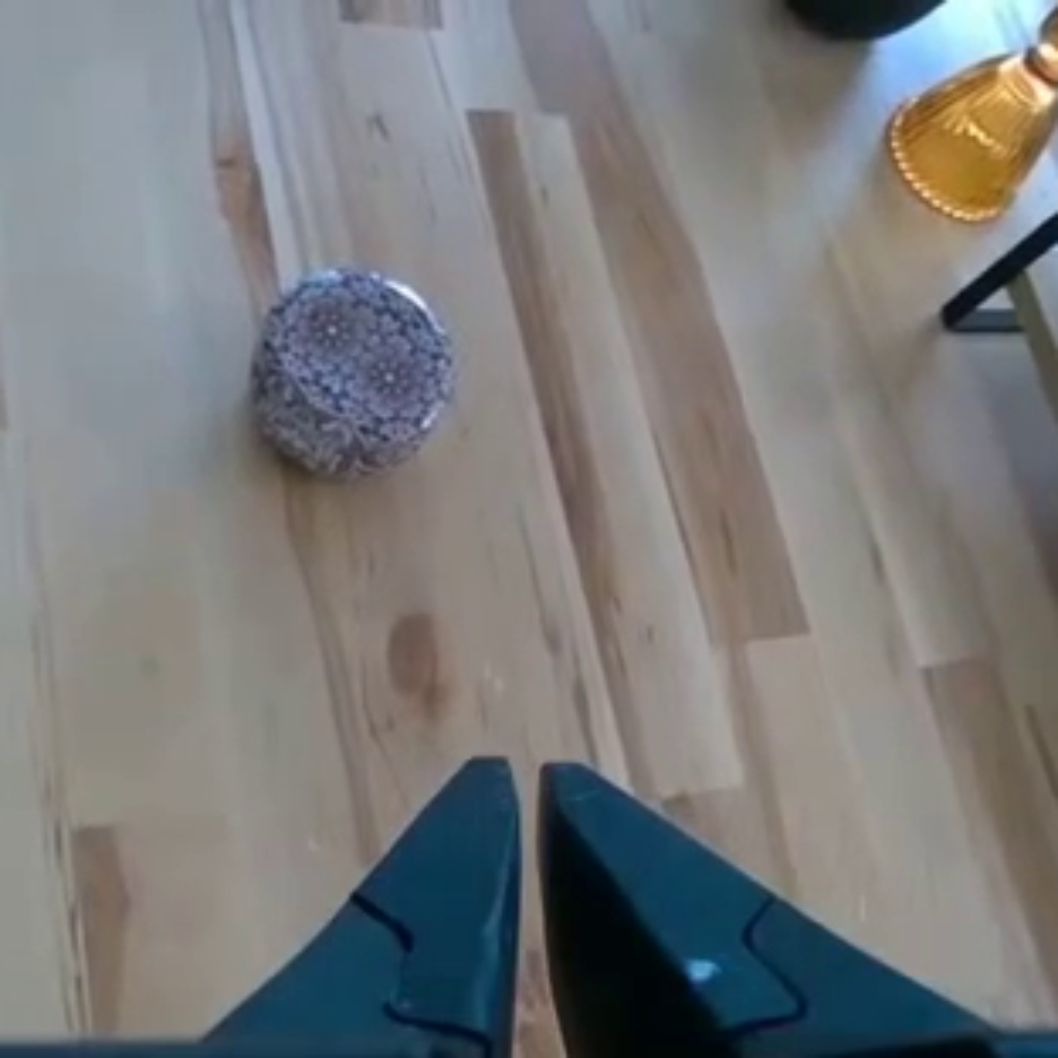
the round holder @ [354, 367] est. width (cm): 6.2
